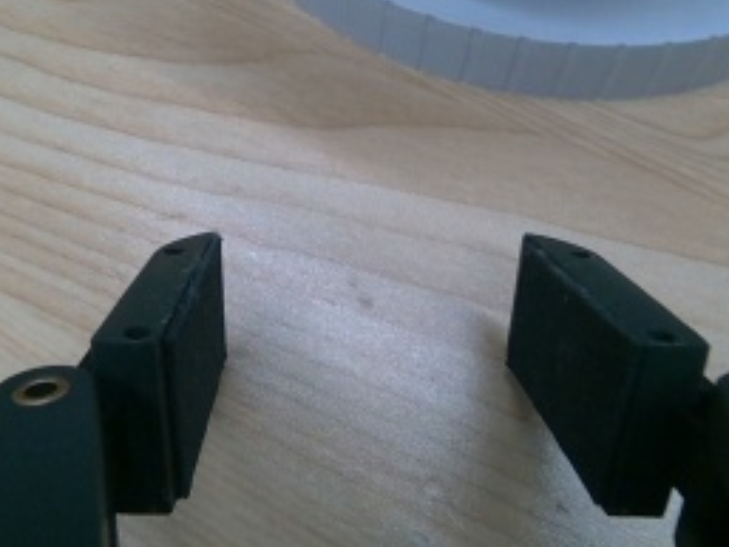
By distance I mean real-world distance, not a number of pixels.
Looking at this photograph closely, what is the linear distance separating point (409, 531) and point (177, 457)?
4.3 cm

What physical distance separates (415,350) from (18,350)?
7.1cm

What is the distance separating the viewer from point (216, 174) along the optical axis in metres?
0.127

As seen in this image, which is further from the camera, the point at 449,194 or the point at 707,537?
the point at 449,194

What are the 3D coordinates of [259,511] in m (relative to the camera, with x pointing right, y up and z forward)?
(-0.017, -0.037, 0.096)

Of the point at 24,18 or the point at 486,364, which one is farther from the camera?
the point at 24,18

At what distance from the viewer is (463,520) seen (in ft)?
0.320

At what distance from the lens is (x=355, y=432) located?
103 mm

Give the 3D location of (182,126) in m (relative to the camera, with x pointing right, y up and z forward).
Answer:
(-0.040, 0.033, 0.133)

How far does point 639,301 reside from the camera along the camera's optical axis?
3.03 inches

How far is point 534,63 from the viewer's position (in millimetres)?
135

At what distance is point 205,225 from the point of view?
12.1 centimetres

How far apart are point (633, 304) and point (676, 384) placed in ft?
0.035

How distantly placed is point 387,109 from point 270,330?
0.193 ft

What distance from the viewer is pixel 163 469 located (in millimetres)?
69

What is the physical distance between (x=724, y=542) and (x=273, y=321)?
0.073 meters

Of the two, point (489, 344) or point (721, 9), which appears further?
point (721, 9)

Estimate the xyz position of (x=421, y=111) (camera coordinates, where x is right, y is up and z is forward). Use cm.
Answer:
(1.2, 3.6, 13.8)

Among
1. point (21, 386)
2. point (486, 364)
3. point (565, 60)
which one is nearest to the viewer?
point (21, 386)

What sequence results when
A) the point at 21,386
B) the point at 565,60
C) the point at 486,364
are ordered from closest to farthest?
the point at 21,386
the point at 486,364
the point at 565,60

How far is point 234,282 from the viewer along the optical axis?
0.379 feet

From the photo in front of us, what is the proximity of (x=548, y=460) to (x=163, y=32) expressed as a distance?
128 millimetres

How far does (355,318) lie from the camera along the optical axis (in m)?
0.113
